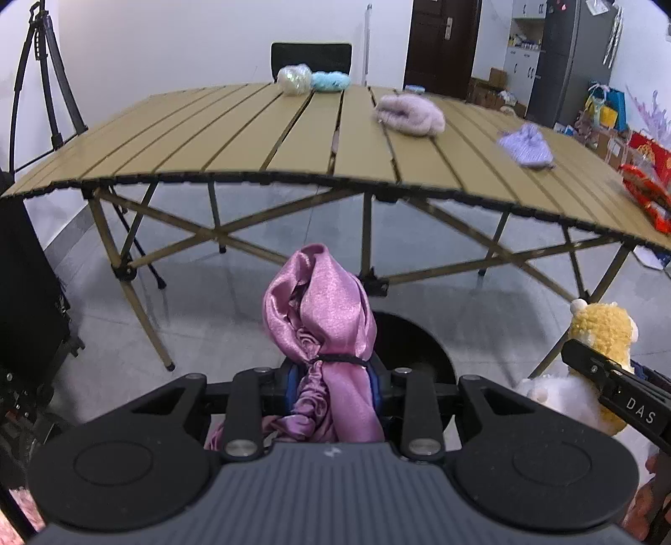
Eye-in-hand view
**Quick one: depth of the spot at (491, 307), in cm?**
83.2 cm

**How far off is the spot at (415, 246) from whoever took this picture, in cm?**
101.0 cm

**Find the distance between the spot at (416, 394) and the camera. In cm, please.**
8.5 cm

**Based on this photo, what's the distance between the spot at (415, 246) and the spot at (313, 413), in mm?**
960 mm

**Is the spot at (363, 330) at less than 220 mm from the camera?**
yep

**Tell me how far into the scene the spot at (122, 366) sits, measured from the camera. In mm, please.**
622 mm

